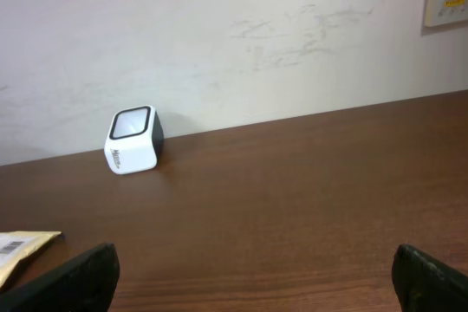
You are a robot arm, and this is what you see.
Q: distance from fingertips to the packet near (5, 247)? Answer in millimetres. Digits only.
A: 392
